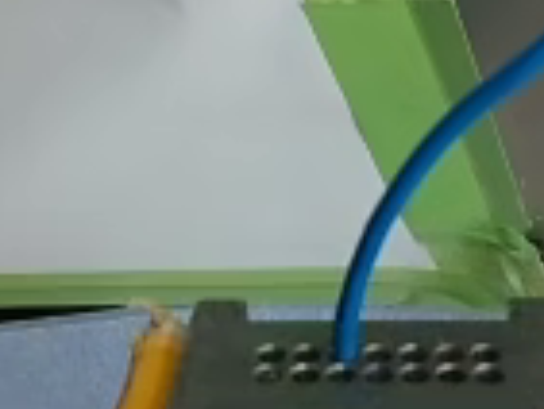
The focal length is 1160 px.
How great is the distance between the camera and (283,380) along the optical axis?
0.378ft

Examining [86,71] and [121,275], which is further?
[121,275]

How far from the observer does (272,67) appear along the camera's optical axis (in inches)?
13.86

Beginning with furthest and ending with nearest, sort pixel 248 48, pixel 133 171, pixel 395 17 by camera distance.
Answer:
pixel 133 171 → pixel 248 48 → pixel 395 17

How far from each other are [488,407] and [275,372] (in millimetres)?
22

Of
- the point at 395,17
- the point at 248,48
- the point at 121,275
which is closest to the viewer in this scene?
the point at 395,17

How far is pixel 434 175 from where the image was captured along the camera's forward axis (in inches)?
14.53

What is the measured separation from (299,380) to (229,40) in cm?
24.3

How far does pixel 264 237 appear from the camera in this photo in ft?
1.416

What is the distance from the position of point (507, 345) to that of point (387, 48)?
0.221 m

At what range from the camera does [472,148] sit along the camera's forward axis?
35.4 centimetres

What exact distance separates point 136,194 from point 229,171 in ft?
0.151

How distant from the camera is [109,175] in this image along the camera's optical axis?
1.399 feet

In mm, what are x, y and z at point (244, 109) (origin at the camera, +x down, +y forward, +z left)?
(-30, 372, 9)

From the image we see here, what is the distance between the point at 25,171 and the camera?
44.2cm

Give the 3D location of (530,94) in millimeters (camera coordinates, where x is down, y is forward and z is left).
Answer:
(-32, 328, -74)

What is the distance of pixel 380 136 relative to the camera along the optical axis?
1.188 ft

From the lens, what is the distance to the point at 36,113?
1.347ft

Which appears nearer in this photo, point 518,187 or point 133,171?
point 518,187

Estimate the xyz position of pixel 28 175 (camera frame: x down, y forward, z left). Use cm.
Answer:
(-1.1, 44.3, 9.1)

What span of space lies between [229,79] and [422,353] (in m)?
0.252

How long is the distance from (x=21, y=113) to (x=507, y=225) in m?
0.173
